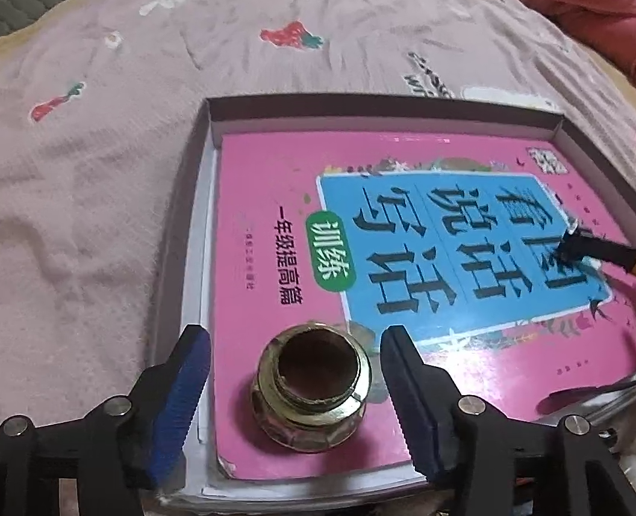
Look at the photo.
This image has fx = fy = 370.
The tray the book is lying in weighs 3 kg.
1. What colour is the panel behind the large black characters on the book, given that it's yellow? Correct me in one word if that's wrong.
Blue
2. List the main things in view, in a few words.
Gripper, metallic ring-shaped object, book, tray, patterned fabric
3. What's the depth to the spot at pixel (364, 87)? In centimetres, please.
30.8 cm
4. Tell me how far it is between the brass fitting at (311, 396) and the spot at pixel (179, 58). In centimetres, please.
34.1 cm
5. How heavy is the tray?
The tray weighs 3 kg.
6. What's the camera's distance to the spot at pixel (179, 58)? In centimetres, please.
31.2 cm
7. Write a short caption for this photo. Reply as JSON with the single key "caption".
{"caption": "A gripper reaches toward a shiny gold-toned object on a pink book in a shallow tray"}
